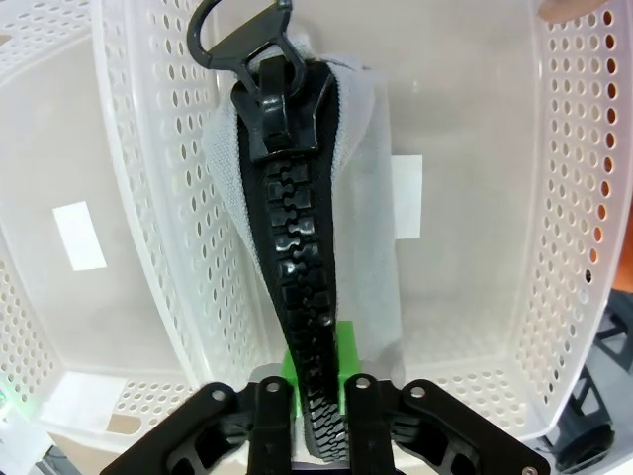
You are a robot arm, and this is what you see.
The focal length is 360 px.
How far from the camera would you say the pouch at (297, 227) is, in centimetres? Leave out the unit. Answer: 9.0
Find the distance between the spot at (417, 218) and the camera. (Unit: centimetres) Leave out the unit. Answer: 20.3
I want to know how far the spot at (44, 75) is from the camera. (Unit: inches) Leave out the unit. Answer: 6.6
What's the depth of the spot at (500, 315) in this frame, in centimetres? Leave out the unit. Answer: 23.0
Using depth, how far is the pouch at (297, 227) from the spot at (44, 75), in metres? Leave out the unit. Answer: 0.223
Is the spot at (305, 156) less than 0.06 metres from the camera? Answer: No
